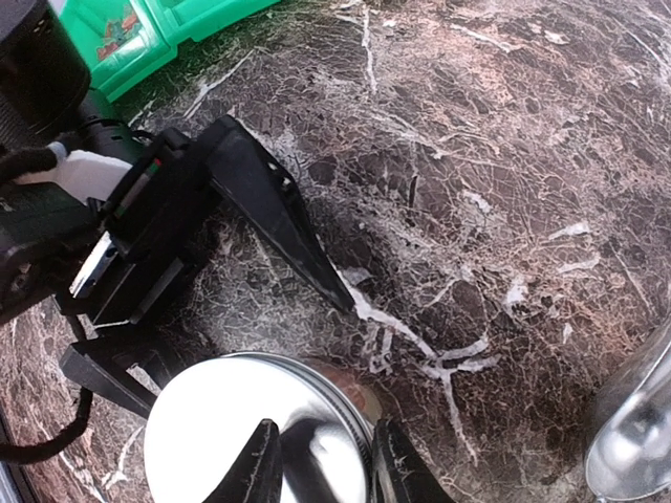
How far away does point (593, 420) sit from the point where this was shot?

About 10.3 centimetres.

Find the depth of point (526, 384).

About 13.3 centimetres.

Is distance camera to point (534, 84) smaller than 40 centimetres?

Yes.

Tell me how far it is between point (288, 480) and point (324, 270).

About 7.6 centimetres.

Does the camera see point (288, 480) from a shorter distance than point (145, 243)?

Yes.

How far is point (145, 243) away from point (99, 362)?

About 6.1 centimetres.

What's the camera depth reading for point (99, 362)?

About 13.4 centimetres.

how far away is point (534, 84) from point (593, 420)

About 17.2 centimetres.

